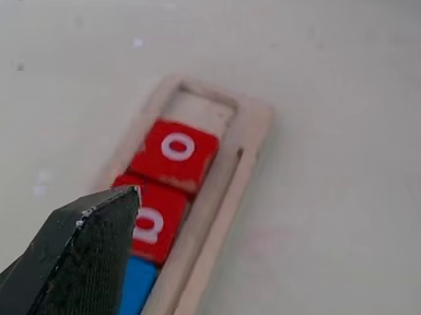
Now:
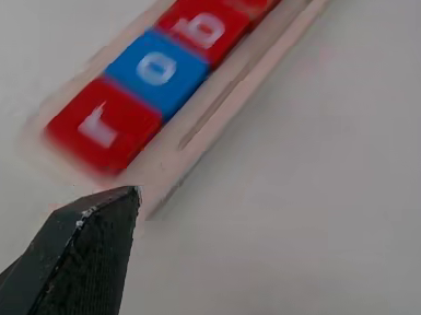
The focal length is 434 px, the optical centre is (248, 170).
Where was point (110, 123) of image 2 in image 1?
out of view
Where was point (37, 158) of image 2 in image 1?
out of view
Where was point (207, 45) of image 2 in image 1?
[150, 241]
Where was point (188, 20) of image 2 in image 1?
hidden
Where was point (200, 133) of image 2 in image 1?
out of view
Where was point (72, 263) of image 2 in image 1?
on the gripper
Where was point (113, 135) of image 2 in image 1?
out of view
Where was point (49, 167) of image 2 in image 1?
out of view
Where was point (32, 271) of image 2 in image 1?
on the gripper
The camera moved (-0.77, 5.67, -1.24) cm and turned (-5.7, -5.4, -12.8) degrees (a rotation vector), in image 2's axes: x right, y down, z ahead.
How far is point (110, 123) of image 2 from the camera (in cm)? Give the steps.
Match in image 1: out of view, so can't triangulate
Estimated depth ≈ 16.2 cm
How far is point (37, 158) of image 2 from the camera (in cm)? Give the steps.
Match in image 1: out of view, so can't triangulate
Estimated depth ≈ 16.3 cm
